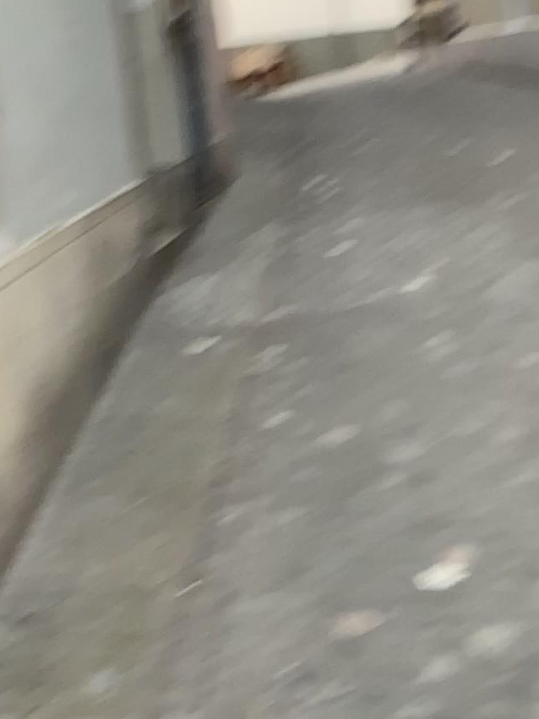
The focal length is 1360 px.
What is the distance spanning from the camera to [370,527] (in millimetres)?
3474

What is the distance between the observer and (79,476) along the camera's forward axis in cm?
392

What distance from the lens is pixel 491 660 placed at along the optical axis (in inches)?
110

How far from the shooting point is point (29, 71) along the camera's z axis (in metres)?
4.00

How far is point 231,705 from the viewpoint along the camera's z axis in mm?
2719

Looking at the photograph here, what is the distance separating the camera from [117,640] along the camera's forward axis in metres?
3.00

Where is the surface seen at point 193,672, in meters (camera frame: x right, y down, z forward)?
(-0.16, 0.65, 2.85)

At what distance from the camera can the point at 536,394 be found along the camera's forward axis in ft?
14.2

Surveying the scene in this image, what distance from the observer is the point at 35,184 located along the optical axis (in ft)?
13.1

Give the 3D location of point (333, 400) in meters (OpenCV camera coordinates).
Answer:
(0.20, 0.13, 4.45)

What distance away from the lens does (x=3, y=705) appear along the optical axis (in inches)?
109
